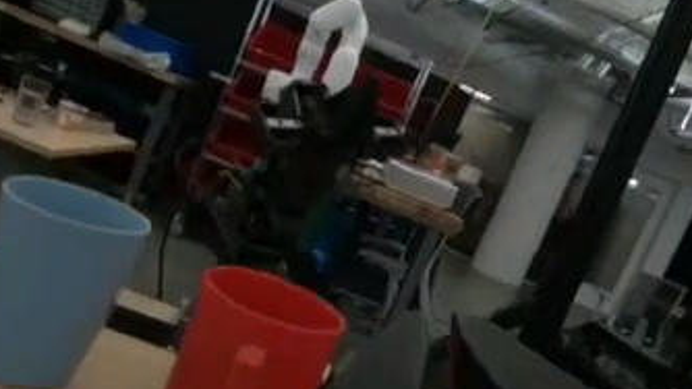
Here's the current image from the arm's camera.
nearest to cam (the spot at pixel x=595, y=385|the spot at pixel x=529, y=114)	The spot at pixel x=595, y=385
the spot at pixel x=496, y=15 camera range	16.5 ft
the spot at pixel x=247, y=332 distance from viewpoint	1.2 ft
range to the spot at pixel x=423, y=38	16.5 ft
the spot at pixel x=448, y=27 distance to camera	16.5 ft
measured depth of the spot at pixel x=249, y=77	15.9 ft
